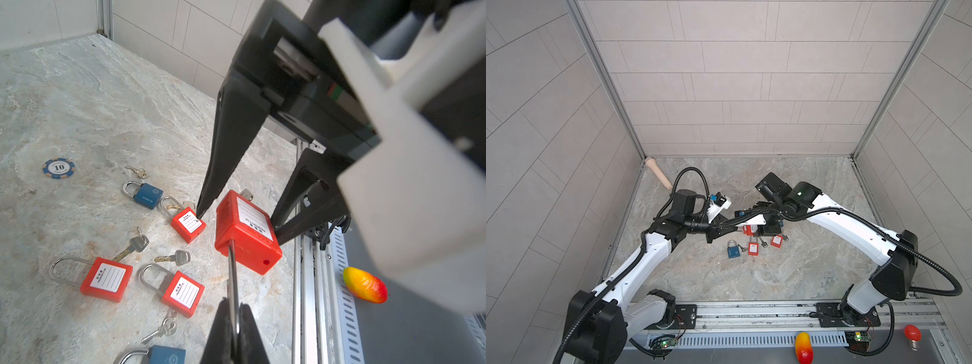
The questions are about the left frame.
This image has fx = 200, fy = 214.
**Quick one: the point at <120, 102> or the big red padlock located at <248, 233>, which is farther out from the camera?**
The point at <120, 102>.

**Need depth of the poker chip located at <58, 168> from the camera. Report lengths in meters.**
0.307 m.

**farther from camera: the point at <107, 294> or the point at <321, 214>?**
The point at <107, 294>.

